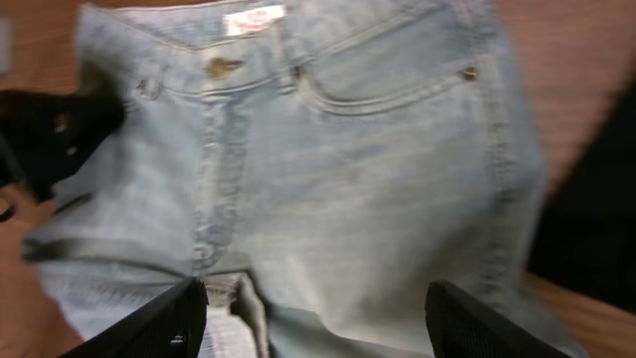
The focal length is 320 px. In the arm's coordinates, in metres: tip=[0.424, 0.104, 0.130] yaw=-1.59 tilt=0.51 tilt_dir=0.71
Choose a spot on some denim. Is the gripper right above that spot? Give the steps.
Denim: pixel (330, 169)
Where the gripper would land: (385, 218)
Error right in the image ≈ -0.041 m
Error up in the image ≈ 0.033 m
Image right, in the arm's axes = (cos(yaw), sin(yaw)) = (cos(-1.59), sin(-1.59)) = (-0.019, -1.000)
Image up, in the arm's axes = (-sin(yaw), cos(yaw)) = (1.000, -0.019)
Move = error right × image right + error up × image up = -0.041 × (-0.019, -1.000) + 0.033 × (1.000, -0.019) = (0.034, 0.040) m
New position = tip + move = (0.424, 0.104) + (0.034, 0.040) = (0.458, 0.144) m
Distance to move = √(0.034² + 0.040²) = 0.052 m
Lined up (within 0.02 m)? 0.052 ≥ 0.02, so no
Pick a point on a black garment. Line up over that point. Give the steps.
Black garment: pixel (583, 253)
Where the gripper would land: (385, 218)
Error right in the image ≈ 0.109 m
Error up in the image ≈ -0.011 m
Image right, in the arm's axes = (cos(yaw), sin(yaw)) = (cos(-1.59), sin(-1.59)) = (-0.019, -1.000)
Image up, in the arm's axes = (-sin(yaw), cos(yaw)) = (1.000, -0.019)
Move = error right × image right + error up × image up = 0.109 × (-0.019, -1.000) + (-0.011) × (1.000, -0.019) = (-0.013, -0.109) m
New position = tip + move = (0.424, 0.104) + (-0.013, -0.109) = (0.411, -0.005) m
Distance to move = √((-0.013)² + (-0.109)²) = 0.110 m
Lined up to begin with (within 0.02 m)? 0.110 ≥ 0.02, so no
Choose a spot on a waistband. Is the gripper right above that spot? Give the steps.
Waistband: pixel (162, 44)
Where the gripper would land: (385, 218)
Error right in the image ≈ -0.201 m
Error up in the image ≈ 0.143 m
Image right, in the arm's axes = (cos(yaw), sin(yaw)) = (cos(-1.59), sin(-1.59)) = (-0.019, -1.000)
Image up, in the arm's axes = (-sin(yaw), cos(yaw)) = (1.000, -0.019)
Move = error right × image right + error up × image up = -0.201 × (-0.019, -1.000) + 0.143 × (1.000, -0.019) = (0.147, 0.198) m
New position = tip + move = (0.424, 0.104) + (0.147, 0.198) = (0.571, 0.302) m
Distance to move = √(0.147² + 0.198²) = 0.247 m
Lined up (within 0.02 m)? 0.247 ≥ 0.02, so no
